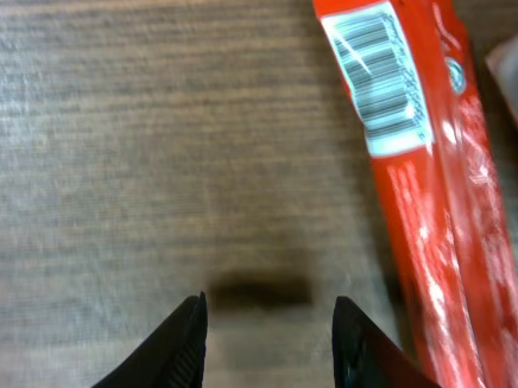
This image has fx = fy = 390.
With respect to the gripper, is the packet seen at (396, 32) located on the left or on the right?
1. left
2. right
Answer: 2
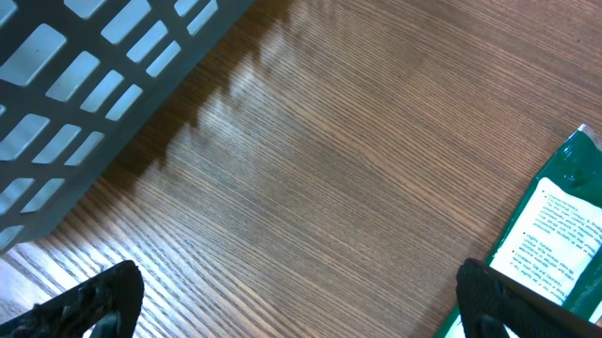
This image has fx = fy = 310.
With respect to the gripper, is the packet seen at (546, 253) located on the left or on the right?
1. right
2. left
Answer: 1
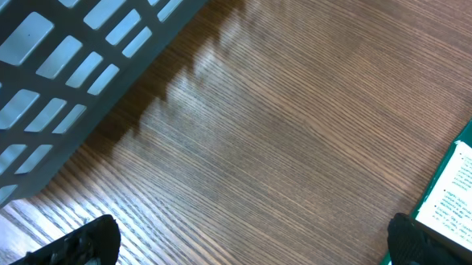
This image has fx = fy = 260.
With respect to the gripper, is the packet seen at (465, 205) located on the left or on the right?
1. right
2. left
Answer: 1
